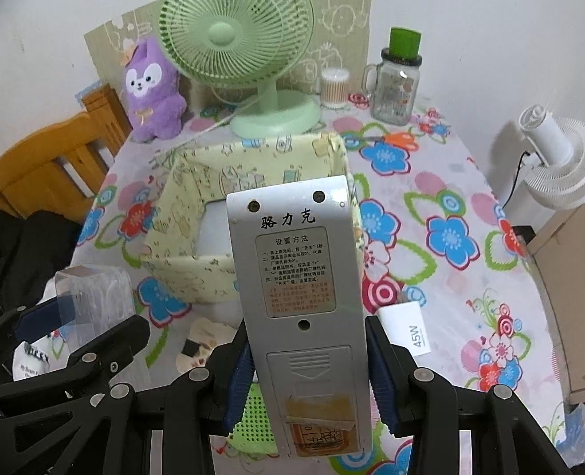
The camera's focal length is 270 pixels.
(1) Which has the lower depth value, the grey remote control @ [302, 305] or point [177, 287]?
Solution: grey remote control @ [302, 305]
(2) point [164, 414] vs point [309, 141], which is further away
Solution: point [309, 141]
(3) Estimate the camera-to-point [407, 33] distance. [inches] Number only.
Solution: 12.7
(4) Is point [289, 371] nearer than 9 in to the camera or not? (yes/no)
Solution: yes
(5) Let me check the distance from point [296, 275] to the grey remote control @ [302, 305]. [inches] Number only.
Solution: 0.4
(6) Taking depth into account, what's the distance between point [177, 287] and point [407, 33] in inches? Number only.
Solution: 19.3
